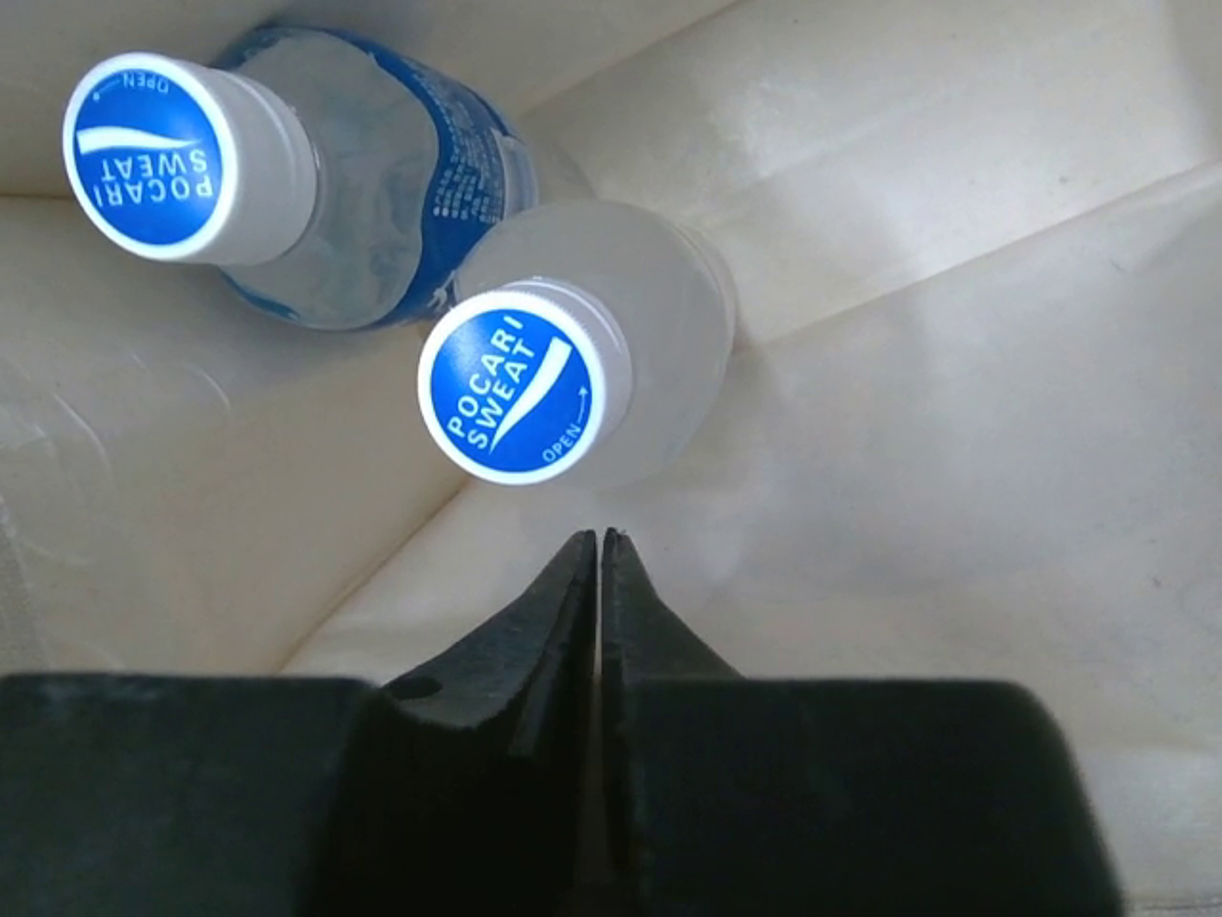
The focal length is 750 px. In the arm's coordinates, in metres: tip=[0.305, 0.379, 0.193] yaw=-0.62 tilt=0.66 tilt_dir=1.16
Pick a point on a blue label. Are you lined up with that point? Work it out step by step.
Blue label: pixel (146, 144)
Where the gripper would land if lowered vertically: (683, 402)
Gap right in the image ≈ -0.063 m
Gap up in the image ≈ 0.072 m
Image right, in the arm's axes = (cos(yaw), sin(yaw)) = (cos(-0.62), sin(-0.62)) = (0.814, -0.581)
Image up, in the arm's axes = (-sin(yaw), cos(yaw)) = (0.581, 0.814)
Move = gap right × image right + gap up × image up = -0.063 × (0.814, -0.581) + 0.072 × (0.581, 0.814) = (-0.009, 0.095) m
Goal = tip + move = (0.305, 0.379) + (-0.009, 0.095) = (0.296, 0.474) m
Distance to move = √((-0.009)² + 0.095²) = 0.095 m
Lined up (within 0.02 m)? 0.095 ≥ 0.02, so no
